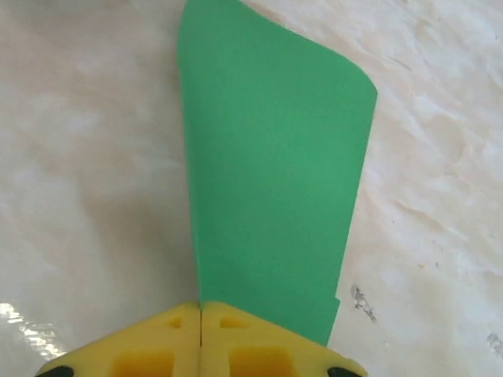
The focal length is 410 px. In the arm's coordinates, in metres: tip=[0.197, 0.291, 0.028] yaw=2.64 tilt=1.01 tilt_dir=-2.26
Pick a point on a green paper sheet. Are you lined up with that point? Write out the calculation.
Green paper sheet: at (273, 155)
Where the gripper would land if lowered vertically: (178, 338)
Offset right in the image ≈ 0.034 m
Offset up in the image ≈ 0.065 m
Image right, in the arm's axes = (cos(yaw), sin(yaw)) = (cos(2.64), sin(2.64)) = (-0.877, 0.481)
Image up, in the arm's axes = (-sin(yaw), cos(yaw)) = (-0.481, -0.877)
Move = offset right * image right + offset up * image up = 0.034 * (-0.877, 0.481) + 0.065 * (-0.481, -0.877) = (-0.061, -0.041) m
New position = tip + move = (0.197, 0.291) + (-0.061, -0.041) = (0.136, 0.250) m
Length of the move = sqrt((-0.061)^2 + (-0.041)^2) = 0.073 m
Lined up (within 0.02 m)? 0.073 >= 0.02, so no
